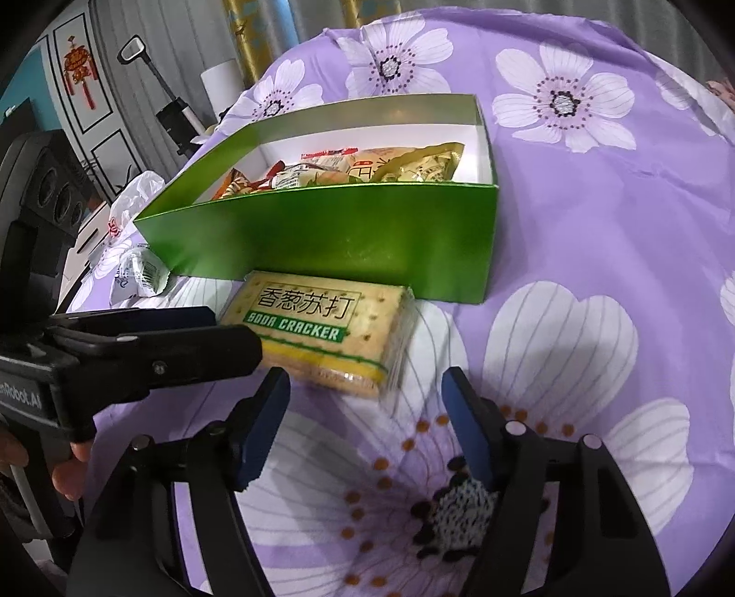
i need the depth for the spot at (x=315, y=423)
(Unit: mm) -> 117
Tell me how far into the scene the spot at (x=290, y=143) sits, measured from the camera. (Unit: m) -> 0.294
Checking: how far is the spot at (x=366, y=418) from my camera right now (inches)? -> 4.5
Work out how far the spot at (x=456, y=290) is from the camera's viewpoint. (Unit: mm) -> 138
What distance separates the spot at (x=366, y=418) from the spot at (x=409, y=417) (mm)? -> 19
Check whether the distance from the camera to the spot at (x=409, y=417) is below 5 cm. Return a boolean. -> false
